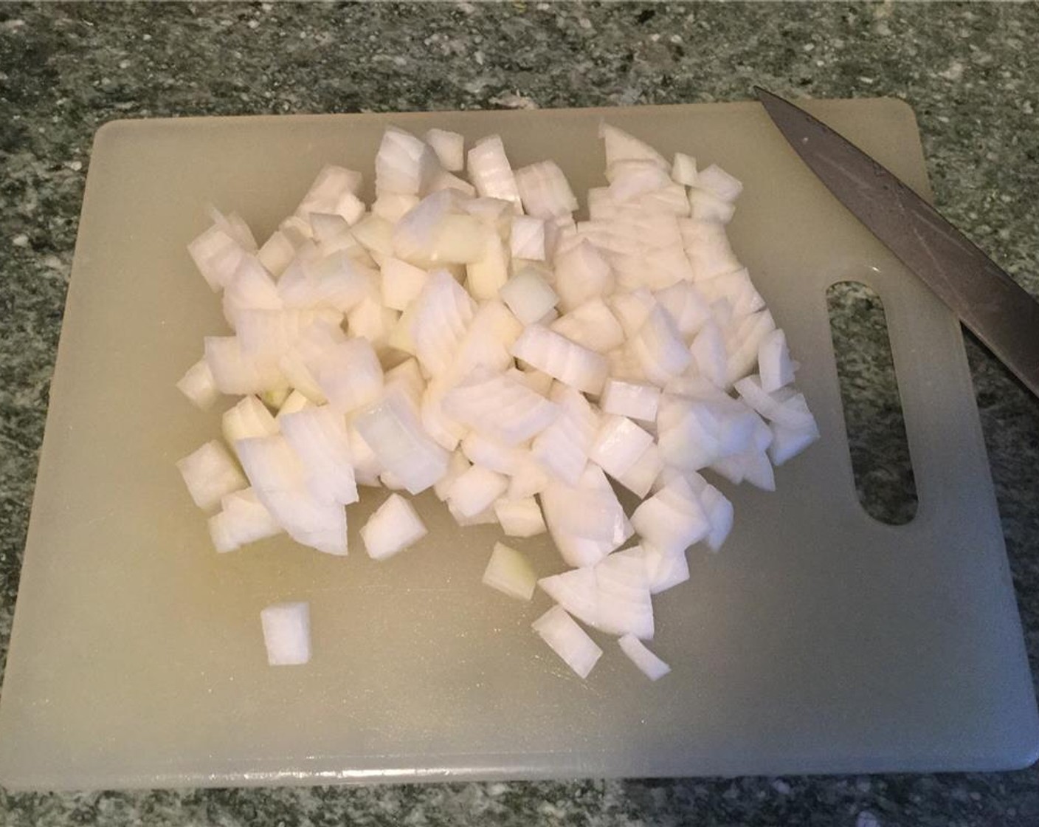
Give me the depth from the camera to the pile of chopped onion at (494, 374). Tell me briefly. Looks like 473 mm.
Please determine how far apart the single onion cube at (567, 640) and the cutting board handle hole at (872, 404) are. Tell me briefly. 138 mm or so.
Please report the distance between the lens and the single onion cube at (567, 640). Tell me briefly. Maybe 468 mm.
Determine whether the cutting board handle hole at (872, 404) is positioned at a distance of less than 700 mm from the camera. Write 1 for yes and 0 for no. 1
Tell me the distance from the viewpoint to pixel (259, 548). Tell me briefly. I'd estimate 482 mm.
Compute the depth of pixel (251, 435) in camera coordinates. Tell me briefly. It's roughly 487 mm from the lens.
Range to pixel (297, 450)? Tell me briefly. That's 470 mm.
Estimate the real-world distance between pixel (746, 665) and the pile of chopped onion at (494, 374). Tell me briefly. It's about 125 mm.
